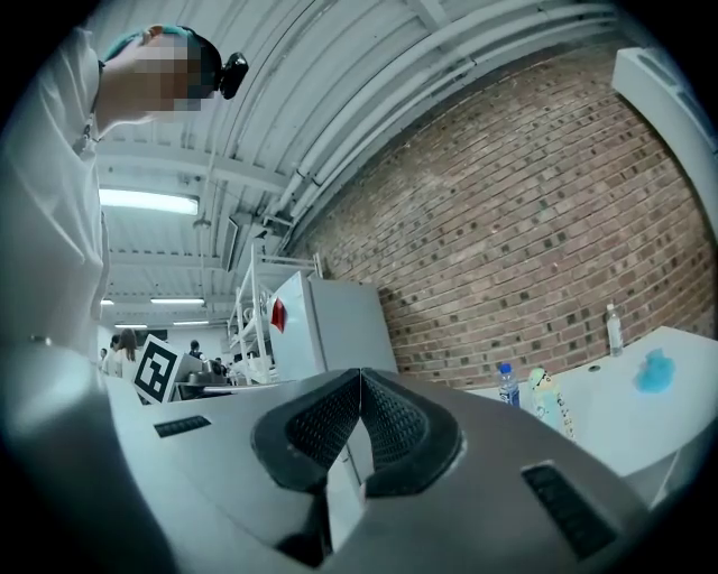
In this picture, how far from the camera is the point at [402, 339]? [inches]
40.3 inches.
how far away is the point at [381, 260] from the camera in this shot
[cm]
The depth is 115.1 centimeters.
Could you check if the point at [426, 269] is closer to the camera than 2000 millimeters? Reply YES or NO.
YES
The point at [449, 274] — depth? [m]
0.841 meters, roughly.
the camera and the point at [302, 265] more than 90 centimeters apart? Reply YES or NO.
YES
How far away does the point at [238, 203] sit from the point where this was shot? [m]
Approximately 1.674 meters.
